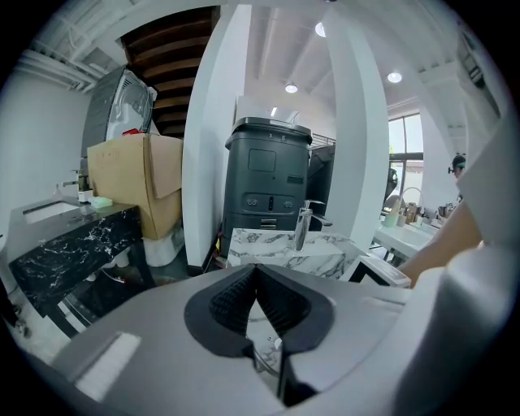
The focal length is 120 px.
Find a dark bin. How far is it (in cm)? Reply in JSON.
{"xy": [266, 175], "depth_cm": 71.0}
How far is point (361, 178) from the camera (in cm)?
45.2
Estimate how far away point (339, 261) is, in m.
0.39
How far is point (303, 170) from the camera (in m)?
0.75
